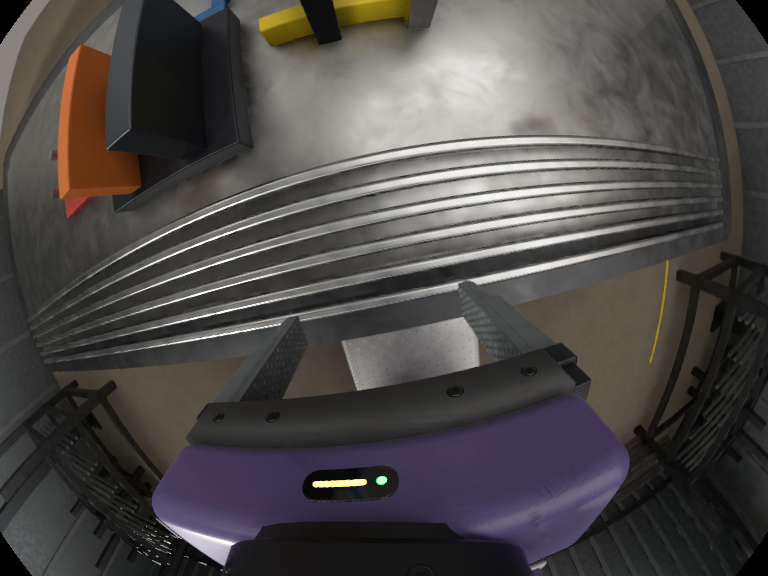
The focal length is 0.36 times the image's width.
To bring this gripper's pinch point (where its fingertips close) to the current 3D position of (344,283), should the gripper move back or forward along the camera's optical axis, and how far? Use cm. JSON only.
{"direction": "forward", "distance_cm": 9.8}

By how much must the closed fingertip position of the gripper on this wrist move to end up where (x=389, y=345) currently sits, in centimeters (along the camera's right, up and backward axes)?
(2.3, -19.5, -82.0)

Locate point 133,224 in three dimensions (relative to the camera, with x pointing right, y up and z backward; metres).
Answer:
(-0.388, 0.098, -0.291)

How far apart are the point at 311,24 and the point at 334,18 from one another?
0.025m

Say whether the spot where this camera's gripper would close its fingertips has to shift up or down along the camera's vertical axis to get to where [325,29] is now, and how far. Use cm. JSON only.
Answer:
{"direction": "up", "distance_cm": 30.6}

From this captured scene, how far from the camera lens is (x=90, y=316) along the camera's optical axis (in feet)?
1.103

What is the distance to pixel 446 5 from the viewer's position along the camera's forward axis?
0.214m

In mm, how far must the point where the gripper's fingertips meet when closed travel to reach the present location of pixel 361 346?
848

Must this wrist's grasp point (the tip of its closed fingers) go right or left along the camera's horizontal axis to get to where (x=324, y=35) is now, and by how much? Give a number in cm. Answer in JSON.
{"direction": "left", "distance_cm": 6.6}

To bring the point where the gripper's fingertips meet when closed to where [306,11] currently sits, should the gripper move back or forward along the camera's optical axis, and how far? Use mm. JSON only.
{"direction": "back", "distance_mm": 21}

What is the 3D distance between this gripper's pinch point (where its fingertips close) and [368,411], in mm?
121

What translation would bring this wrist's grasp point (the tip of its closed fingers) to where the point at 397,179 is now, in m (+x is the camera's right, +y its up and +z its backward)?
(0.016, 0.125, -0.068)

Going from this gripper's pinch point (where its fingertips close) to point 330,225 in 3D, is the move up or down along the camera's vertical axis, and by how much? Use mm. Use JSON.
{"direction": "up", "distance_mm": 81}

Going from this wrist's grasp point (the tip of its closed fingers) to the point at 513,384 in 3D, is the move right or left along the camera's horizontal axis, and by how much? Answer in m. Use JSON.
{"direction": "right", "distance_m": 0.035}

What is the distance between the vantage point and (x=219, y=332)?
29.9cm

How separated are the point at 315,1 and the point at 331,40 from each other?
0.266ft

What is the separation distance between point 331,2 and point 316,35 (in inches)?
2.35

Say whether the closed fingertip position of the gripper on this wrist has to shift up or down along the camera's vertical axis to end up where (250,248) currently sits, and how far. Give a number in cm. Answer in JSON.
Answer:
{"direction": "up", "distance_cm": 6.2}

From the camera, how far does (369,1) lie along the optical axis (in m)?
0.184

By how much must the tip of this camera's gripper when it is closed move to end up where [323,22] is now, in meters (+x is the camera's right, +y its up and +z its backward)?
(-0.062, 0.302, -0.005)
